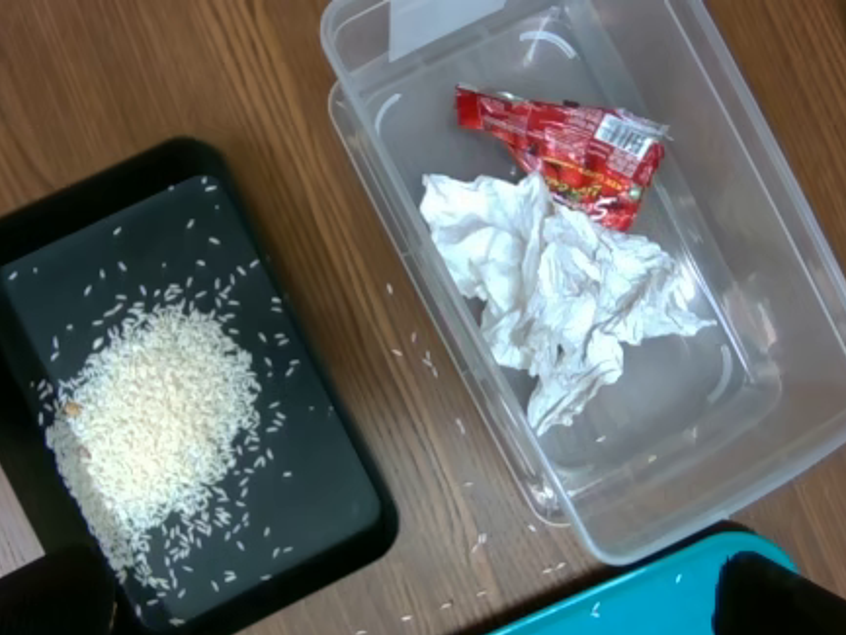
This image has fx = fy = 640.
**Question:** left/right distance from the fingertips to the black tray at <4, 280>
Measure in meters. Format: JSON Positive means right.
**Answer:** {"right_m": -0.254}

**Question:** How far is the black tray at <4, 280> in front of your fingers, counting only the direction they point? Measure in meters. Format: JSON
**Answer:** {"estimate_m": 0.297}

